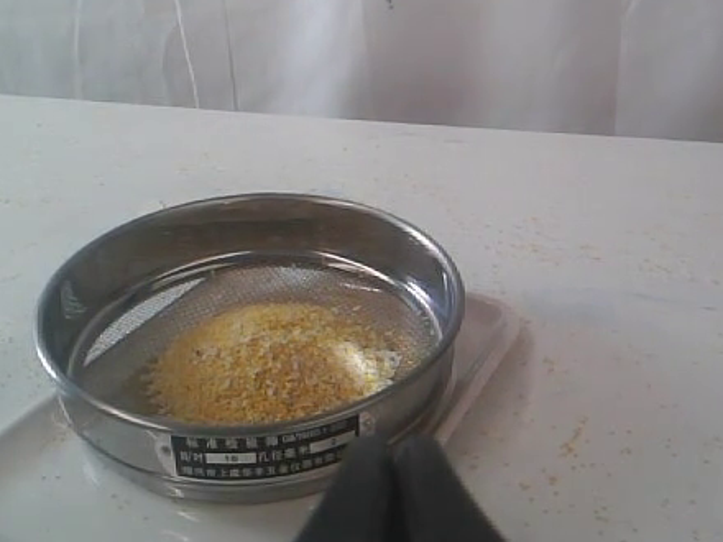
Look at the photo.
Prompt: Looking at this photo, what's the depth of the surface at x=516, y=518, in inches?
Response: about 13.3 in

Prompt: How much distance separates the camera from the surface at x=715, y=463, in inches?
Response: about 14.1 in

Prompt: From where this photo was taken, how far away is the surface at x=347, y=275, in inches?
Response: about 19.3 in

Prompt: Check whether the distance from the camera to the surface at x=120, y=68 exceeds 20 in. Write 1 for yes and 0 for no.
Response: 1

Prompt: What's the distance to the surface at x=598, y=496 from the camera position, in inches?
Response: about 13.6 in

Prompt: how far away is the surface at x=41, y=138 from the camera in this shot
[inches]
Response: about 30.4 in

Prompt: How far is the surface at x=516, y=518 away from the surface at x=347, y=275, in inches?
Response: about 7.8 in

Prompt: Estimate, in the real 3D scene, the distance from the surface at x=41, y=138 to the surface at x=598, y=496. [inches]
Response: about 24.7 in

